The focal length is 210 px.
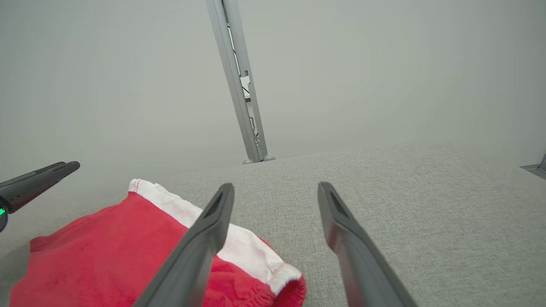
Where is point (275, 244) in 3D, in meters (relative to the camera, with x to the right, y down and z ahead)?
(0.003, 0.073, 0.204)

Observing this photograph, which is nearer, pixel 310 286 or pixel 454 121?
pixel 310 286

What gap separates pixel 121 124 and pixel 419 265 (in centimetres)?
78.3

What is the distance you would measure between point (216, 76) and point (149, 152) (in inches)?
13.27

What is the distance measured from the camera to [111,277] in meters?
0.169

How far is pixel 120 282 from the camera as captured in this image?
166 millimetres

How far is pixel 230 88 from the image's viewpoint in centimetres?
59.6

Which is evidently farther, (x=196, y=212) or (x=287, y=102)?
(x=287, y=102)

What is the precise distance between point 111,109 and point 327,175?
0.672 meters

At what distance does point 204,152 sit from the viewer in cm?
68.7

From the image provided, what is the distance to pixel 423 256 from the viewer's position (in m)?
0.171

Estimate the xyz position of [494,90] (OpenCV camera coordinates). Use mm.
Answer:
(644, -226, 580)

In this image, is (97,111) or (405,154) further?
(97,111)

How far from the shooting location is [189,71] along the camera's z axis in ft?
1.884

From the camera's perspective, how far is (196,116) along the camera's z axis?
0.631 m

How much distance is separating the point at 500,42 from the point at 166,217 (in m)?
0.872

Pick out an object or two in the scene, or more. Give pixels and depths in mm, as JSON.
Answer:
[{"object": "garment", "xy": [128, 251], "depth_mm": 192}]

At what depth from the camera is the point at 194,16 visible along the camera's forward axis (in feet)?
1.689
